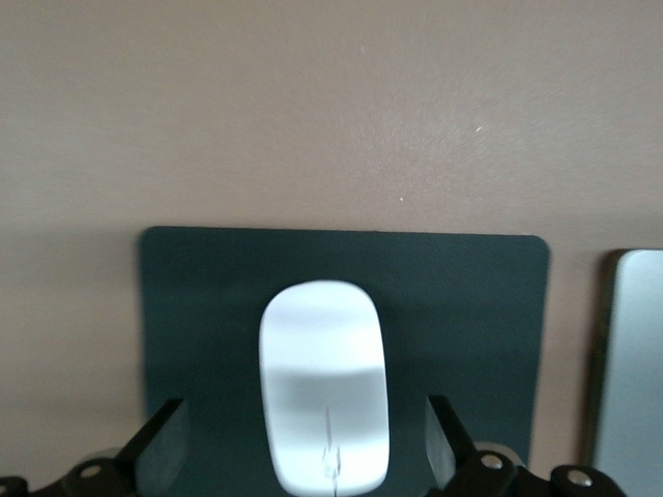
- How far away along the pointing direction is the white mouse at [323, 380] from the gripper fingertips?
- 1.0 inches
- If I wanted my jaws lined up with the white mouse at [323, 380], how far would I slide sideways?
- 0.2 inches right
